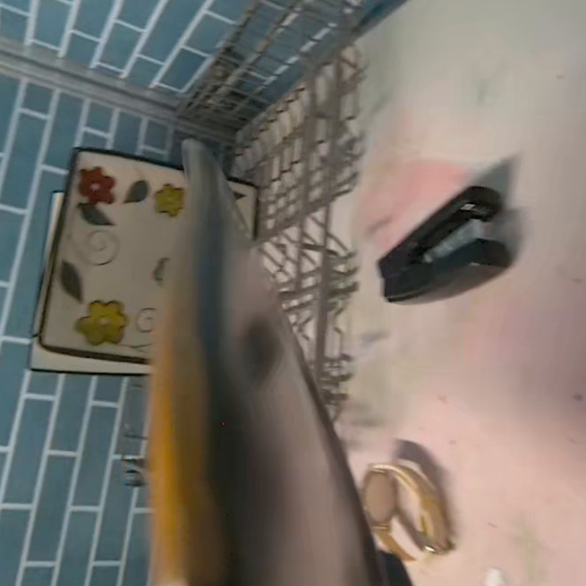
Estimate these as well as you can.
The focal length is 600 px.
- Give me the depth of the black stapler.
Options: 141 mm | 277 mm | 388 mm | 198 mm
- 388 mm
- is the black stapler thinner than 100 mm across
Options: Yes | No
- Yes
